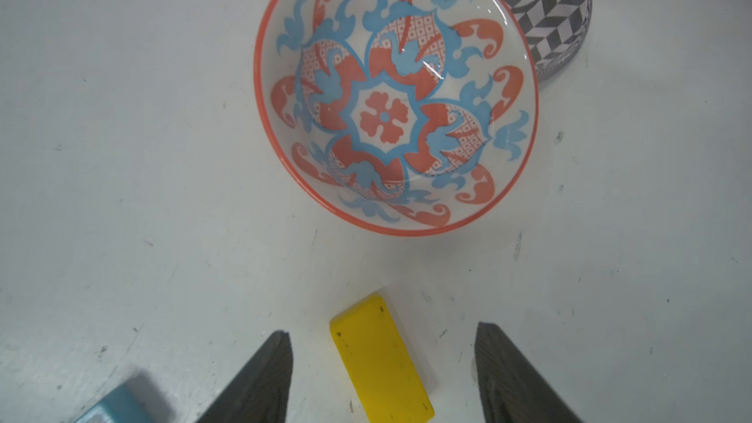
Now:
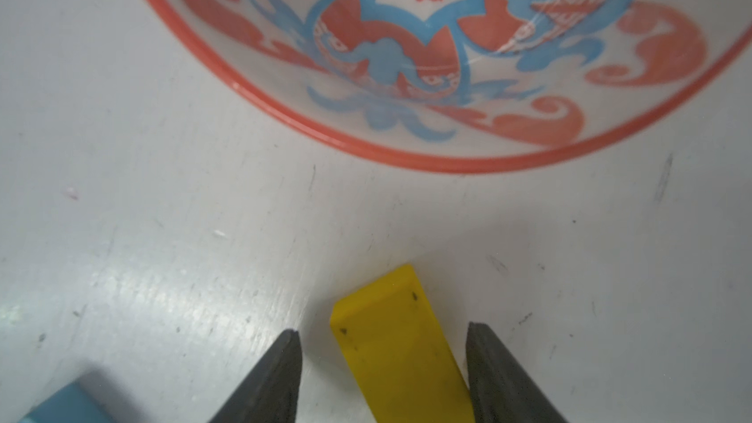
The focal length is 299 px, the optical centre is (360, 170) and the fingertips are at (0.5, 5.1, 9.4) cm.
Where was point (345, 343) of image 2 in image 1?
[339, 342]
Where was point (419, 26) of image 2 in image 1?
[383, 156]
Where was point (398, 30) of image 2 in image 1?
[372, 157]
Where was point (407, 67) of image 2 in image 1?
[376, 178]
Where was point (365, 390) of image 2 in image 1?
[351, 374]
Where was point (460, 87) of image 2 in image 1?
[403, 192]
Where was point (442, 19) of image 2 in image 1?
[395, 153]
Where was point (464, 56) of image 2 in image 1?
[407, 175]
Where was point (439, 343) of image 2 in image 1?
[397, 340]
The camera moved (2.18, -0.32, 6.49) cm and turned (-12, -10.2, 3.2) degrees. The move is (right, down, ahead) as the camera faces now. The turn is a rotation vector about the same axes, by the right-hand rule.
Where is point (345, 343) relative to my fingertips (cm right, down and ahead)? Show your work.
Match in image 1: (339, 342)
Lens distortion: small
Corrected for the turn = (339, 342) rotated by (12, 10.2, -3.2) degrees = (399, 267)
Disparity in y = 267 - 343 = -76 px
Pixels from centre = 267 - 170 = 97 px
Depth = (focal length * move down - pixels from centre * move ahead) / disparity = (299 * (-0.32) - 97 * 6.49) / (-76) = (-95.68 - 629.53) / (-76) = -725.21 / (-76) = 9.5 cm
Right of the camera ≈ -0.5 cm
Down from the camera ≈ 5.2 cm
Offset = (right, down, depth) - fingertips = (-0.5, 5.2, 9.5) - (0.5, 5.1, 9.4) = (-1.0, 0.1, 0.1) cm
Would closing now pinch that exact spot? yes
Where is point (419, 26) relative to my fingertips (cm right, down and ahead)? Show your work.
Match in image 1: (383, 156)
Lens distortion: small, but non-square pixels can throw off triangulation
Depth by eye ≈ 9.8 cm
Right of the camera ≈ 1.9 cm
Down from the camera ≈ -4.4 cm
Offset = (right, down, depth) - fingertips = (1.9, -4.4, 9.8) - (0.5, 5.1, 9.4) = (1.4, -9.5, 0.4) cm
Would closing now pinch that exact spot? no
